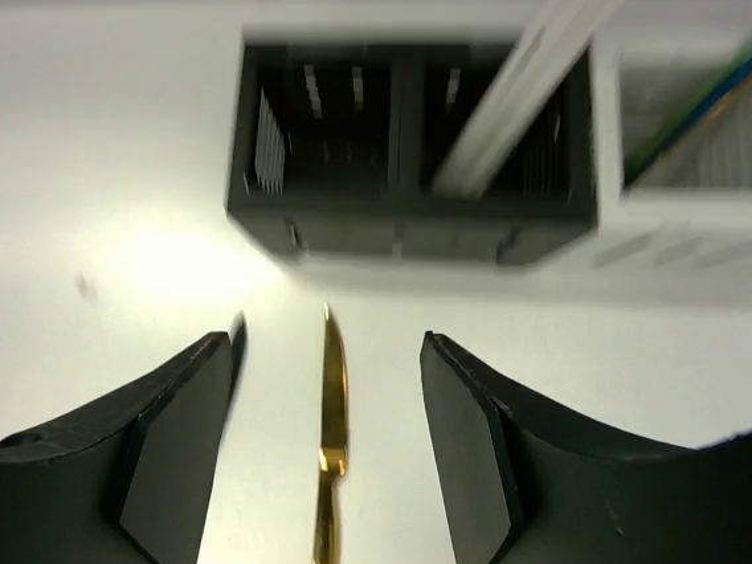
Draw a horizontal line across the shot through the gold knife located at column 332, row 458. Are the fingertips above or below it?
Above
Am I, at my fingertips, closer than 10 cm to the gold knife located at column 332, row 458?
No
